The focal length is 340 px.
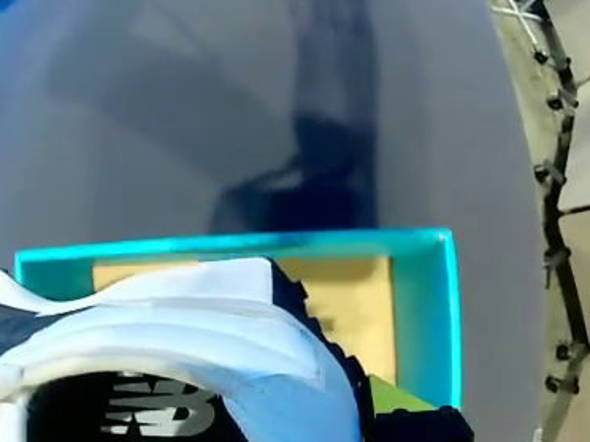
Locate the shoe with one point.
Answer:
(129, 384)

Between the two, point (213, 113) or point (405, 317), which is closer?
point (405, 317)

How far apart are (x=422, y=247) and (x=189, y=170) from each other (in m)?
0.270

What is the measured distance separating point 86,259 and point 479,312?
1.416 ft

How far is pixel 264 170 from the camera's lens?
381 mm

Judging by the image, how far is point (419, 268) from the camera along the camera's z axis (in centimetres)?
28.1

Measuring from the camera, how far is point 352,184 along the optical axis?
381 millimetres

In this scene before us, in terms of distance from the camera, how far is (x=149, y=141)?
38.3 centimetres

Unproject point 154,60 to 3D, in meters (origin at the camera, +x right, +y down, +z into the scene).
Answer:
(-0.201, -0.222, 0.400)

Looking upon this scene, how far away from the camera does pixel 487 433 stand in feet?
1.112

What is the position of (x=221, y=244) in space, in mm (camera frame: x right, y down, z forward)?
(-51, 16, 227)

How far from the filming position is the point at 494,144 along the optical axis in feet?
1.299

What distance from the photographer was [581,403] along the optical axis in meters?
0.906

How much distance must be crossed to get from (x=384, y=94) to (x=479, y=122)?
0.141 metres

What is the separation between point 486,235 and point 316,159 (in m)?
0.234

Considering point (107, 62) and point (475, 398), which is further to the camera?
point (107, 62)

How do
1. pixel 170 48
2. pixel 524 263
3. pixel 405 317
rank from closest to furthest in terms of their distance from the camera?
1. pixel 405 317
2. pixel 524 263
3. pixel 170 48

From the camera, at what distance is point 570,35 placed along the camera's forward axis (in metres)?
1.154
